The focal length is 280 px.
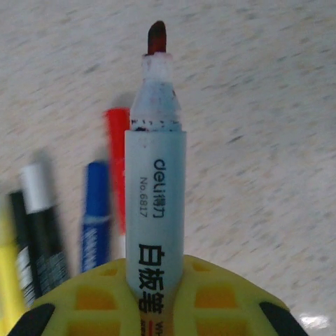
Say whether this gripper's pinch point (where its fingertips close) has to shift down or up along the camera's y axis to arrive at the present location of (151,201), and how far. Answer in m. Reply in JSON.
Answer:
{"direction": "up", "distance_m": 0.028}

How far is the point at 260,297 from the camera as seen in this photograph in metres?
0.065

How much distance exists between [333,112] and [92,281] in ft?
0.488

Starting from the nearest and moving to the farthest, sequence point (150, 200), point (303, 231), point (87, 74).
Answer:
point (150, 200) → point (303, 231) → point (87, 74)

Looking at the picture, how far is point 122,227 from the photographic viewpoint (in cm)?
17.7

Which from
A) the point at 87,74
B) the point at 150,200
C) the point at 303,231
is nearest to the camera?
the point at 150,200

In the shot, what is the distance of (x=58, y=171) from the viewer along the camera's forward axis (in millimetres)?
186

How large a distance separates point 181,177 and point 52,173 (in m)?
0.145

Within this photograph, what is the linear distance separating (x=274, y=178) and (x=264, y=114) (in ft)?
0.122

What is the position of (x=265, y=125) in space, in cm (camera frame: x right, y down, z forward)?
(5.5, -2.4, 15.9)

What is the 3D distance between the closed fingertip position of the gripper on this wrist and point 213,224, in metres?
0.081

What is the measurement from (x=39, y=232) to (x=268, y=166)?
0.490 ft

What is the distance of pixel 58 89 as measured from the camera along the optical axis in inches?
7.21

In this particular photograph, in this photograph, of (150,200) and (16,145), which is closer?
(150,200)

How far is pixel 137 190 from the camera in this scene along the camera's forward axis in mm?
67

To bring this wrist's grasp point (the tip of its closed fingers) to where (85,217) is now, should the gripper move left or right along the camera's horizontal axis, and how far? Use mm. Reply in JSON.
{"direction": "left", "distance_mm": 47}

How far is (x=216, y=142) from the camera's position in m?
0.165

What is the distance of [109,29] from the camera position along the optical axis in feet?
0.571

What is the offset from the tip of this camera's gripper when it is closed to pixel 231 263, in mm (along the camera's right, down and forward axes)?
(42, 22, 74)

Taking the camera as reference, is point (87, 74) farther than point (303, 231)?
Yes

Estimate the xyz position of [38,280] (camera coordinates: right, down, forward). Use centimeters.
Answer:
(-8.7, 7.6, 17.8)

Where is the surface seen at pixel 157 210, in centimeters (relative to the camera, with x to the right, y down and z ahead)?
(-0.3, 1.0, 6.7)

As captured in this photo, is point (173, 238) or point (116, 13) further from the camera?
point (116, 13)

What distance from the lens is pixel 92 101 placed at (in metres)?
0.179

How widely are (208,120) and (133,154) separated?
107 millimetres

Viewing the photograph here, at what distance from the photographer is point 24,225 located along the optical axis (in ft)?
0.585
